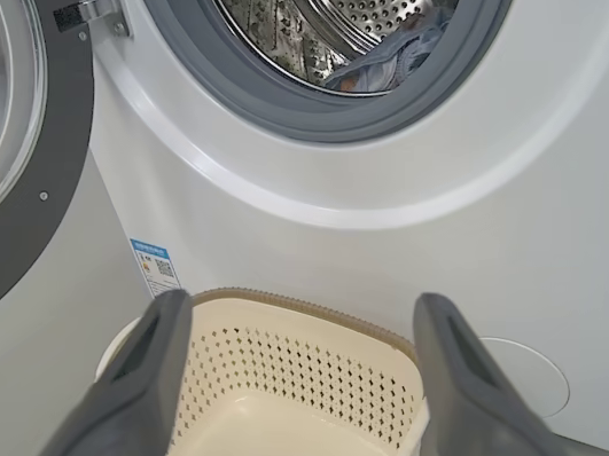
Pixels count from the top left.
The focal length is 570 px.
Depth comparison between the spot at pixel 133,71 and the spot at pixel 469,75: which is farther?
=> The spot at pixel 133,71.
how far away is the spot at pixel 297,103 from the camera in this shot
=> 0.487 m.
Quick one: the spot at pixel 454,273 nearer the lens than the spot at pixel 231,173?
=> Yes.
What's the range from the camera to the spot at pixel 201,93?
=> 0.505 m.
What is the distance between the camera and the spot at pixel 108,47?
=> 0.517 m.
